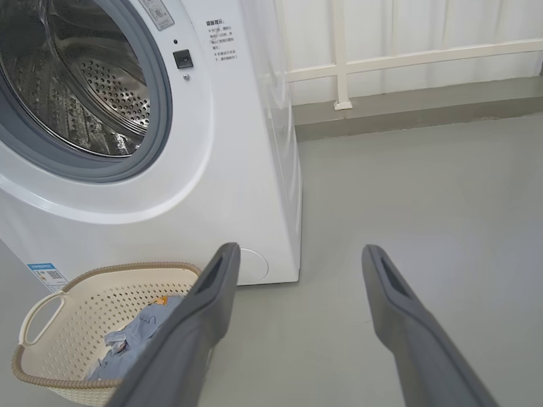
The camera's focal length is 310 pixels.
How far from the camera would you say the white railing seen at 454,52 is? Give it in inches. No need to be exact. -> 40in
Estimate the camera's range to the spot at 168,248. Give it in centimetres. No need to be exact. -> 58cm
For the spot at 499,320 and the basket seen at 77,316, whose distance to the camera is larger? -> the basket seen at 77,316
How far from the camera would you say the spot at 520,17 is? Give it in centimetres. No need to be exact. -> 96cm
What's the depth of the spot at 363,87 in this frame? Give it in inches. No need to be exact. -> 49in
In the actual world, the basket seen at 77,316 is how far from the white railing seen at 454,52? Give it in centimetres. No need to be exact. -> 129cm
